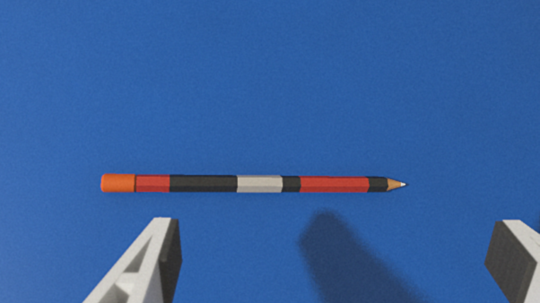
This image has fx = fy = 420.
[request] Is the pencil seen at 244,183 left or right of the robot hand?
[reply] Left.
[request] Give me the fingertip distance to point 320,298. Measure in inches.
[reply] 3.1 inches.
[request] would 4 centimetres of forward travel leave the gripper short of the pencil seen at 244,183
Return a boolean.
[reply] True
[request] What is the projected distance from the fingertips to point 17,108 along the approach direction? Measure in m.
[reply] 0.075 metres.
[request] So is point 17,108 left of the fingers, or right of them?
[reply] Left.
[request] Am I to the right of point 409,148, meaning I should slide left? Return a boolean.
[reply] False
